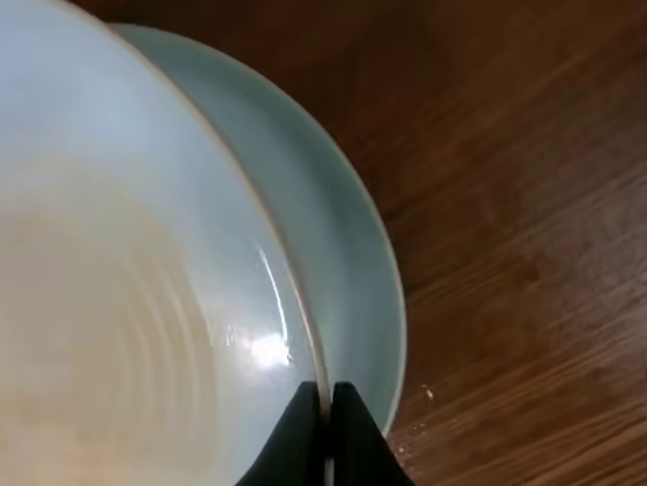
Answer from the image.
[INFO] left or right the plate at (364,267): right
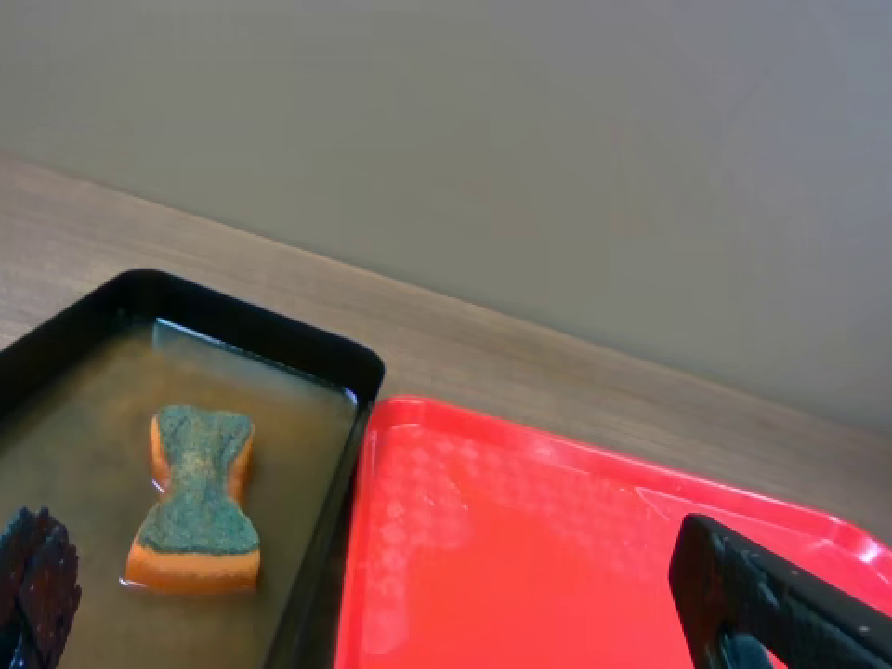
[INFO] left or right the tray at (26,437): left
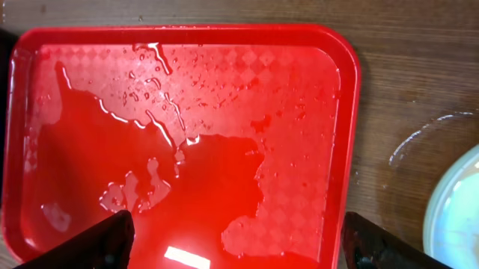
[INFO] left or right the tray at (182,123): left
